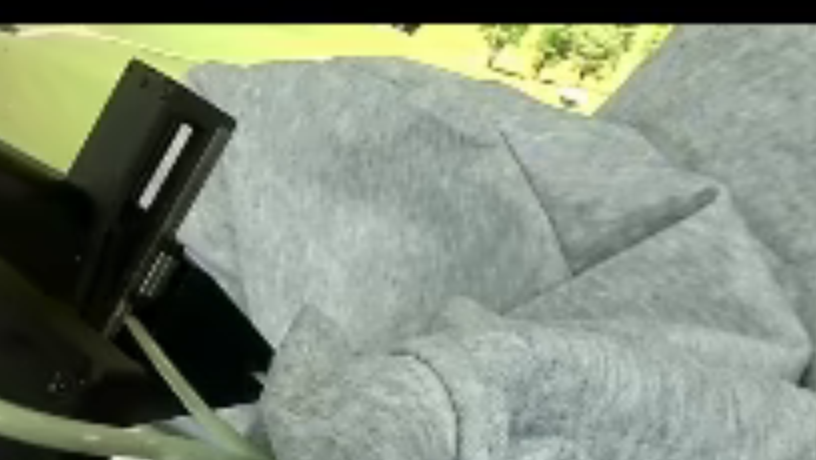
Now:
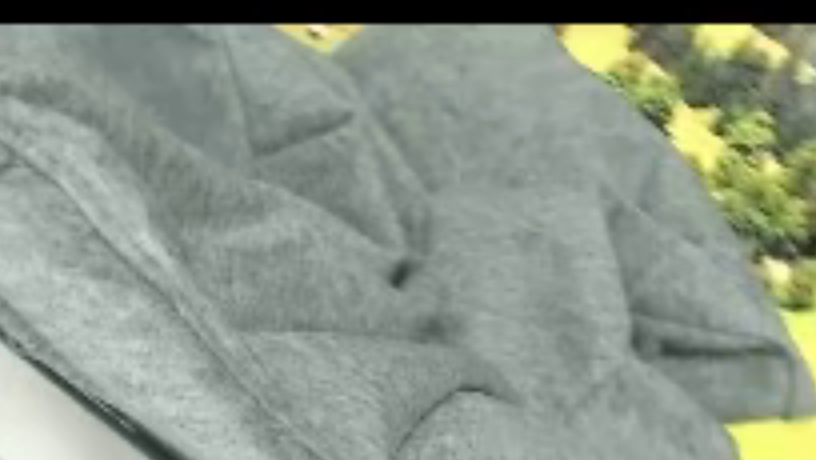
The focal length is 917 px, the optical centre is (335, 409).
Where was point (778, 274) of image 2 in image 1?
out of view
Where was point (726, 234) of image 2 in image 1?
out of view
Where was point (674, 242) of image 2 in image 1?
out of view
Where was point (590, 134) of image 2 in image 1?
out of view
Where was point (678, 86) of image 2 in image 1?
out of view
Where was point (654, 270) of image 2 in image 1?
out of view
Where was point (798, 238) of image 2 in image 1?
out of view
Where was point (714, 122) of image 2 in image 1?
out of view
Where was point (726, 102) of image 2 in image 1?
out of view
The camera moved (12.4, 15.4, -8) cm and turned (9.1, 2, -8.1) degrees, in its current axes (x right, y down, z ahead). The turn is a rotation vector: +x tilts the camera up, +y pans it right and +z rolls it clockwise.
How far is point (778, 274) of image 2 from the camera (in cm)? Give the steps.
Match in image 1: out of view, so can't triangulate
Depth by eye ≈ 43.7 cm
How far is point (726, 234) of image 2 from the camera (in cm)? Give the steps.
Match in image 1: out of view, so can't triangulate
Depth by eye ≈ 43.7 cm
